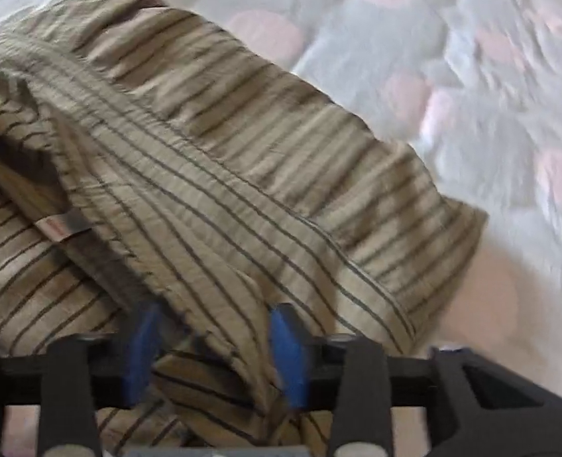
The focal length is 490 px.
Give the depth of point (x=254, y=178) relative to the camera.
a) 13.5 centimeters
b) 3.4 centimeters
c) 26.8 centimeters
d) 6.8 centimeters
c
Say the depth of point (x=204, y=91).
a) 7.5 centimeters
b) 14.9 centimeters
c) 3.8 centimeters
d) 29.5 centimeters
d
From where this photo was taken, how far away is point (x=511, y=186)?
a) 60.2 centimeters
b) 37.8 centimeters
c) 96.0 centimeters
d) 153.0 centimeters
b
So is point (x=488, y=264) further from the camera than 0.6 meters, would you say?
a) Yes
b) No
b
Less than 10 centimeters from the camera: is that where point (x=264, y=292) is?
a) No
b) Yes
a
